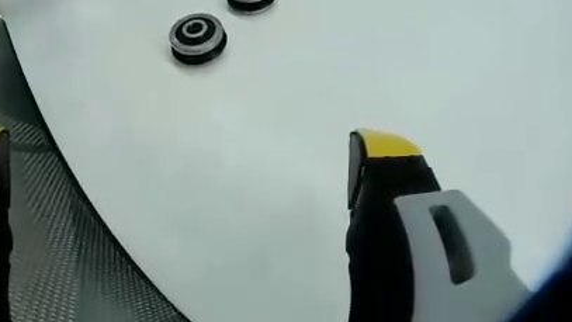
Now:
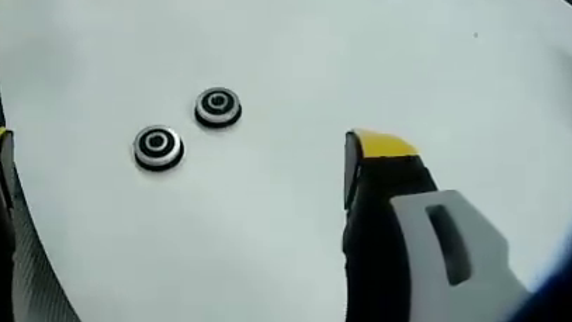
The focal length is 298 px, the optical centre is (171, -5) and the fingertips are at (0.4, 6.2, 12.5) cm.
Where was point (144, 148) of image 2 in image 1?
[181, 37]
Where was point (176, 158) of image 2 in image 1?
[218, 44]
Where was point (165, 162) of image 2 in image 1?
[206, 50]
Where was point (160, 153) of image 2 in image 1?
[200, 40]
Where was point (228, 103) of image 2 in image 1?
out of view
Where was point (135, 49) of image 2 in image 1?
out of view
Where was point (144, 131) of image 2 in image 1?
[180, 21]
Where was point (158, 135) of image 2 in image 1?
[196, 22]
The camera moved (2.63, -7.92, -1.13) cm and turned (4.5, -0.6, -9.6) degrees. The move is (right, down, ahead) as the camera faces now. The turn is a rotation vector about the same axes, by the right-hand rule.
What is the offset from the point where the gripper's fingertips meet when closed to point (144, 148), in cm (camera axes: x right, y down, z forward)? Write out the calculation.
Same point in image 1: (181, 37)
Lens distortion: too large to triangulate
Depth ≈ 23.1 cm
Right of the camera ≈ -2.4 cm
Down from the camera ≈ 13.1 cm
From the fingertips = (right, down, depth) - fingertips = (-2.4, 13.1, 23.1) - (0.4, 6.2, 12.5) = (-2.8, 6.9, 10.6) cm
Between the fingers? no
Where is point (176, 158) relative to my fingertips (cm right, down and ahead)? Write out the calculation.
Same point in image 1: (218, 44)
Lens distortion: too large to triangulate
Depth ≈ 22.7 cm
Right of the camera ≈ 0.4 cm
Down from the camera ≈ 13.9 cm
From the fingertips = (right, down, depth) - fingertips = (0.4, 13.9, 22.7) - (0.4, 6.2, 12.5) = (0.0, 7.7, 10.2) cm
Between the fingers? no
